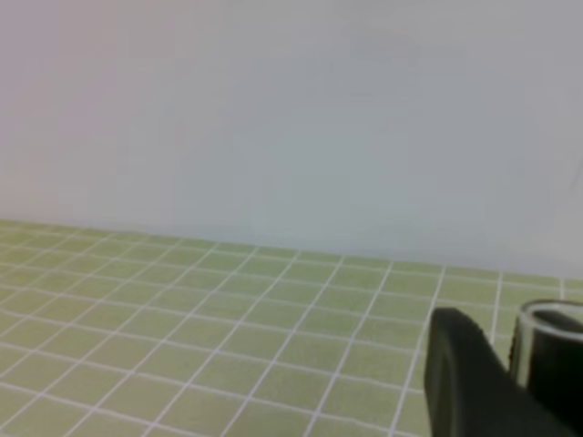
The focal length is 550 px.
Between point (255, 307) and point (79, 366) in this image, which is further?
point (255, 307)

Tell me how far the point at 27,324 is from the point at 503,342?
38.3 centimetres

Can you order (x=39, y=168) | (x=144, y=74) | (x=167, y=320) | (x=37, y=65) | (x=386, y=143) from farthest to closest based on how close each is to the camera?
1. (x=39, y=168)
2. (x=37, y=65)
3. (x=144, y=74)
4. (x=386, y=143)
5. (x=167, y=320)

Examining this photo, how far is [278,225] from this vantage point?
1.893ft

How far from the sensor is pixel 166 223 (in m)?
0.63

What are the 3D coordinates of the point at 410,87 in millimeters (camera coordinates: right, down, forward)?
(108, -124, 472)

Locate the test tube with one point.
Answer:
(548, 319)

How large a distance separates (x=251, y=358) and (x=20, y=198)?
456 millimetres

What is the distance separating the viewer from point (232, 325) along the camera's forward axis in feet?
1.47

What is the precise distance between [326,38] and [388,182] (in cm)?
13.9

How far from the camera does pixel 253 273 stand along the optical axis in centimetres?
52.8

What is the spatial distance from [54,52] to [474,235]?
0.47 metres

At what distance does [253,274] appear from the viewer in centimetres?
52.6

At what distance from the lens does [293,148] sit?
535 mm

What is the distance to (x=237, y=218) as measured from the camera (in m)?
0.59

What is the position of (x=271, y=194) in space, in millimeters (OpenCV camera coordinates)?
(-12, -40, 565)

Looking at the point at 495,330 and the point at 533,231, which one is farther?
the point at 533,231

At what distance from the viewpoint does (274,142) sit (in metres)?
0.54
